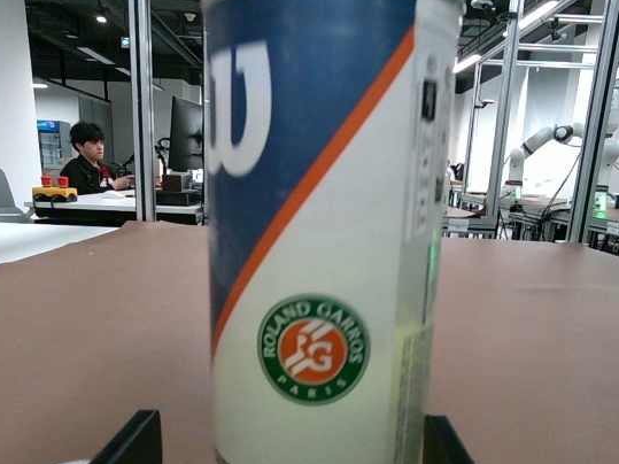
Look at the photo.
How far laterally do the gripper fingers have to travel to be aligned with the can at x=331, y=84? right: 13 mm
